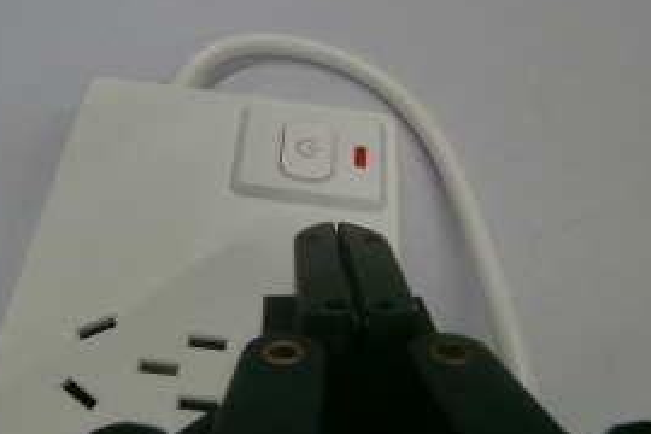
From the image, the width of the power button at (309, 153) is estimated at 0.014 m.
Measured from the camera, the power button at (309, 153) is 0.133 m away.
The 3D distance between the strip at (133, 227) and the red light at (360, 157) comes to 0.059 m.
